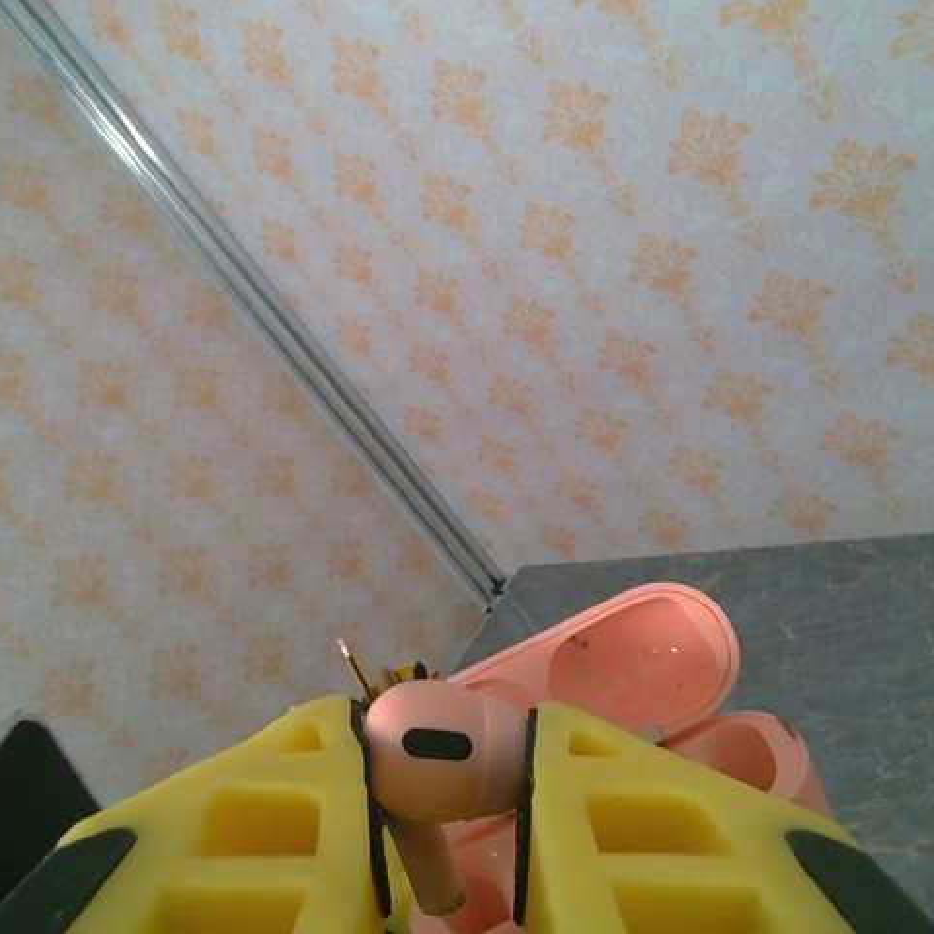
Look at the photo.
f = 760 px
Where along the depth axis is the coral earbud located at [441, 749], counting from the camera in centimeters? I'd say 8.2cm.
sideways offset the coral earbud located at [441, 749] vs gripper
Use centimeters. Estimate: 0.2cm left.
